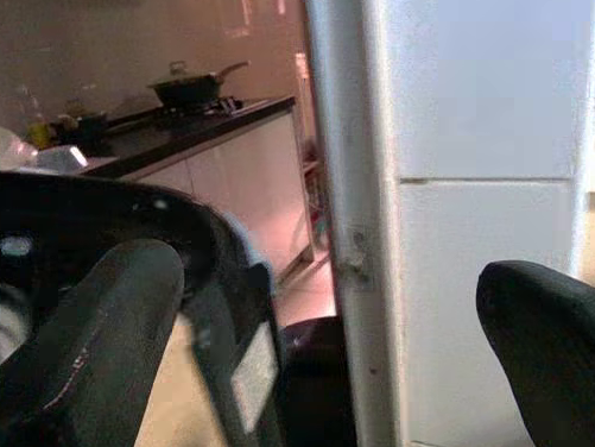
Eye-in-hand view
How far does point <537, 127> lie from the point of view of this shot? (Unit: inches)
Measured from the camera, point <537, 127> is 12.3 inches away.
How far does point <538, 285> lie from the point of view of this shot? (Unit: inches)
Measured from the camera, point <538, 285> is 3.2 inches away.
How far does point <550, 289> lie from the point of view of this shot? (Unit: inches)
Measured from the camera, point <550, 289> is 3.0 inches away.
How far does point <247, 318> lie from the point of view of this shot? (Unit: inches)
Measured from the camera, point <247, 318> is 12.7 inches away.
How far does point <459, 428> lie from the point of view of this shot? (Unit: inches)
Measured from the camera, point <459, 428> is 17.1 inches away.
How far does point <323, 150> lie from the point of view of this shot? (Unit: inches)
Measured from the camera, point <323, 150> is 14.4 inches away.
